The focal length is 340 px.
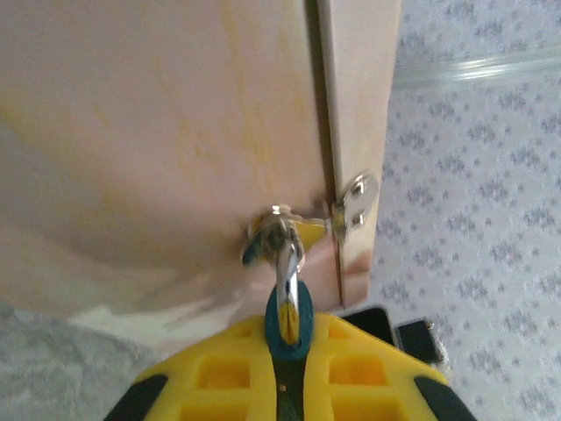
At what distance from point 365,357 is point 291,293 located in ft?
0.067

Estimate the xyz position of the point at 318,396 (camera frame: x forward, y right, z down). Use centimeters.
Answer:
(6.1, 0.7, 3.3)

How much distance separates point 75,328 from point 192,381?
6.02 inches

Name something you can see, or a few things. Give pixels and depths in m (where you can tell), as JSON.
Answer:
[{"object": "blue-rimmed metal key", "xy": [289, 311], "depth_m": 0.074}, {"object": "tiny padlock", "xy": [267, 230]}, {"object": "metal clasp", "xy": [355, 200]}]

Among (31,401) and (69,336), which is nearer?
(31,401)

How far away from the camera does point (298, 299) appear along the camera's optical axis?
0.078 metres

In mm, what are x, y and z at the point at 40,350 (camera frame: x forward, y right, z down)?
(160, -112, 66)

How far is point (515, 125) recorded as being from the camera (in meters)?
0.684

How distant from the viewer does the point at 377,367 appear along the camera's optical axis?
0.071 meters

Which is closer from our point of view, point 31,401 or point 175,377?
point 175,377

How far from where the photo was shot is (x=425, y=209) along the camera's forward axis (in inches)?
26.93

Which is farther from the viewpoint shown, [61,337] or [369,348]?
[61,337]

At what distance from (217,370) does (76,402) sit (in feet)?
0.516

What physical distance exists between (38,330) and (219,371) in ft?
0.444

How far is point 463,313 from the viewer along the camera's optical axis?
0.615 metres

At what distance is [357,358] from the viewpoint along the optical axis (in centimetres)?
7.1

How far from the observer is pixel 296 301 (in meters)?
0.075

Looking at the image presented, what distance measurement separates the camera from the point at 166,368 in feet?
0.221
